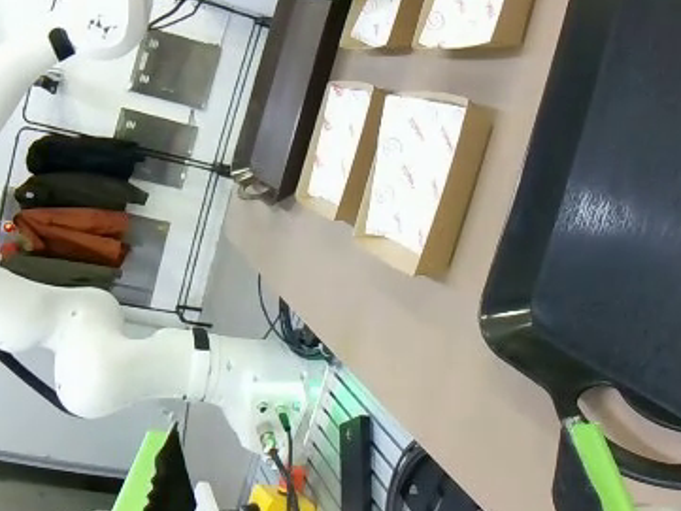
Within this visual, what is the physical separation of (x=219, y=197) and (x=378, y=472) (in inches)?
146.17

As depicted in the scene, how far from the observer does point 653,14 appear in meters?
0.372

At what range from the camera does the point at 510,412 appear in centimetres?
43.7

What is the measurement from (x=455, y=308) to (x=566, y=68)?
0.655 feet

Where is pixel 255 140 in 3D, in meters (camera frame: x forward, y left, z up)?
(1.088, 0.137, 0.185)

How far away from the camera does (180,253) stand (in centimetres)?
442.0

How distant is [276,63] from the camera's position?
108.7cm

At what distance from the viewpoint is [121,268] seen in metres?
4.299

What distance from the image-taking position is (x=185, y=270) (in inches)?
175.69

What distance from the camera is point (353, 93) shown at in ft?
2.360

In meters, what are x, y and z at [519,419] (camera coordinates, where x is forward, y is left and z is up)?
(0.426, -0.116, -0.107)

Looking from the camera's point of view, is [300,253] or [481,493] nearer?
[481,493]

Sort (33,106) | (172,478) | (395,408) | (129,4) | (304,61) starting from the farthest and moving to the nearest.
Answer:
(33,106) → (304,61) → (129,4) → (395,408) → (172,478)

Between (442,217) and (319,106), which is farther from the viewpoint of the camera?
(319,106)

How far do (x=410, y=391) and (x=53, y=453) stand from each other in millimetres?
4578

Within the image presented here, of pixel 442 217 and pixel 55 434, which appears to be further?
pixel 55 434

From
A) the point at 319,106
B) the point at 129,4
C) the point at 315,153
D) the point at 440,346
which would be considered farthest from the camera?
the point at 319,106

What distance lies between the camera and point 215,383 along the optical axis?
1.028 m

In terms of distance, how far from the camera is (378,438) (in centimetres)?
86.8

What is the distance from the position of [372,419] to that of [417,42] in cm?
50.0

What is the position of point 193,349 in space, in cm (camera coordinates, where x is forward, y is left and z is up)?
(102.7, 22.5, -14.4)

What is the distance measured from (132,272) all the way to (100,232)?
0.411 meters

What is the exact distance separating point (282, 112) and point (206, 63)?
3.370 m
